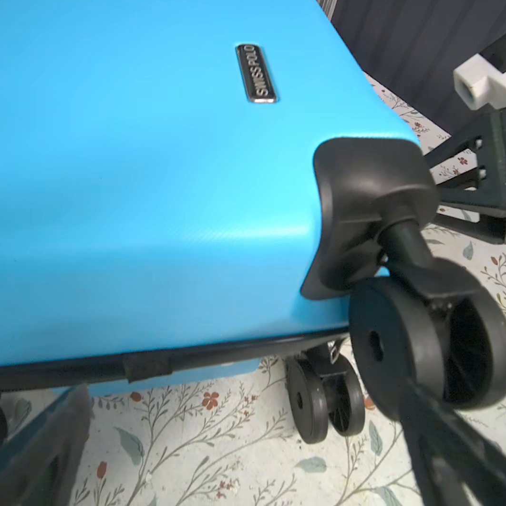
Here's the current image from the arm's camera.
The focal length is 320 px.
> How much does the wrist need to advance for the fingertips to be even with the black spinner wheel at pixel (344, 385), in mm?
The forward offset of the black spinner wheel at pixel (344, 385) from the gripper's fingertips along the approach axis is 104 mm.
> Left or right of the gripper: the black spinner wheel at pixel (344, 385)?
From the hand's current position, the black spinner wheel at pixel (344, 385) is to the right.
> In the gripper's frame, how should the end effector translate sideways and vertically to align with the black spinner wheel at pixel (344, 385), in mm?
In gripper coordinates, pointing the fingers straight at the black spinner wheel at pixel (344, 385) calls for a shift of 78 mm right and 128 mm down.
